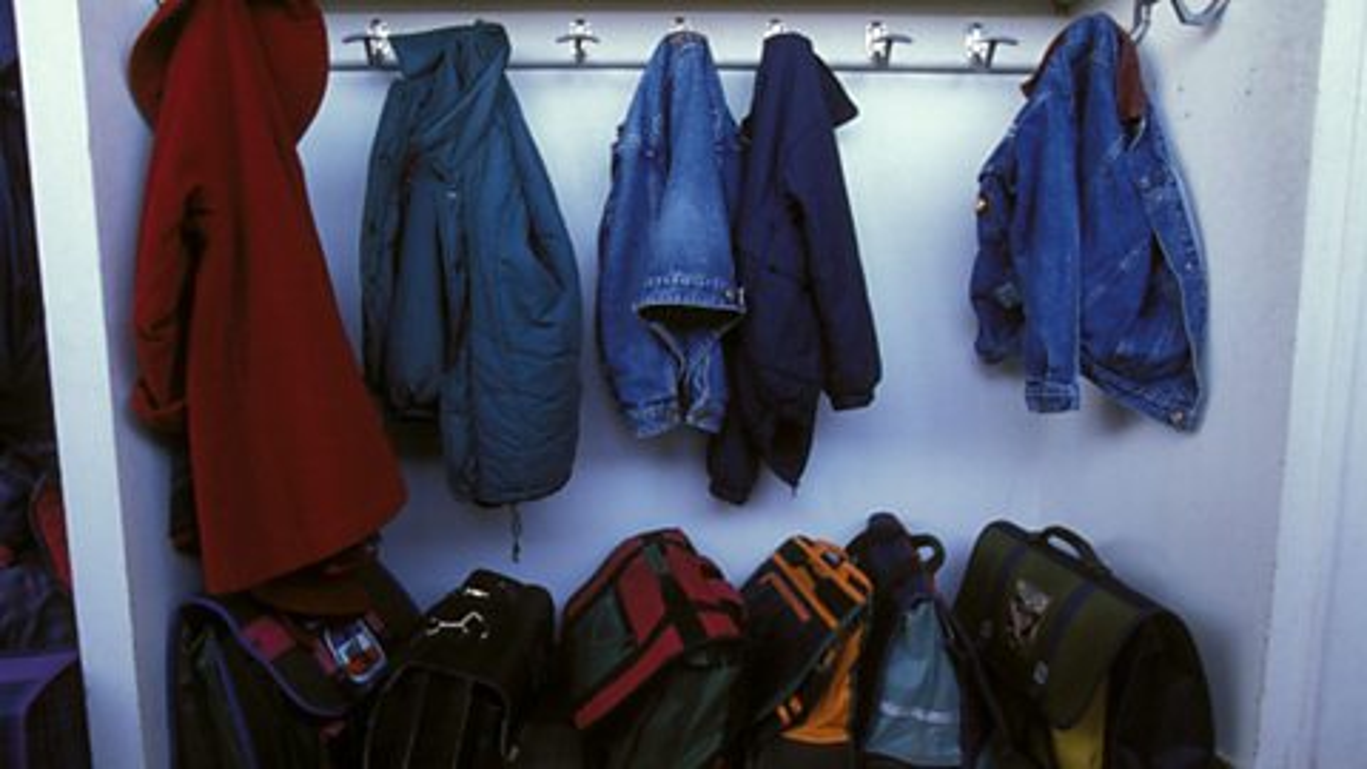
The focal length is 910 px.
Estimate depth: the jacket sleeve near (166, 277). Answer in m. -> 1.119 m
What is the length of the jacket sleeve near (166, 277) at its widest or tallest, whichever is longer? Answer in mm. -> 380 mm
